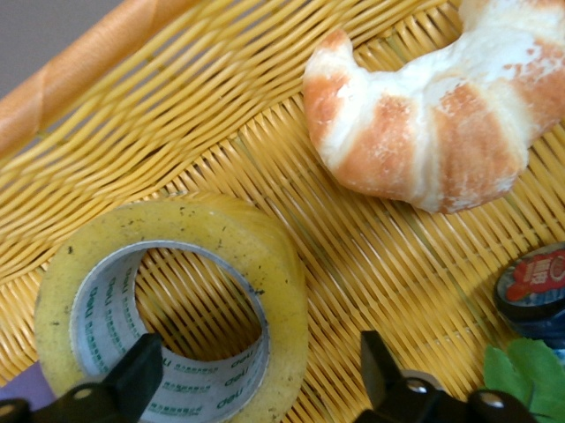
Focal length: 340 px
TCP to the small bottle, side/vertical/depth components? -> To get to the small bottle: 4.5 inches right, 1.2 inches up and 0.7 inches back.
Tell me how far the end effector's fingertips are from the tape. -> 3.0 inches in a straight line.
camera image wise should i go up or down to be aiming at the croissant -> Move up in the image.
Find the distance between the croissant and the camera. -> Roughly 4.7 inches from the viewpoint.
How far to the side of the end effector does the croissant lie? -> Just about 2.5 inches right.
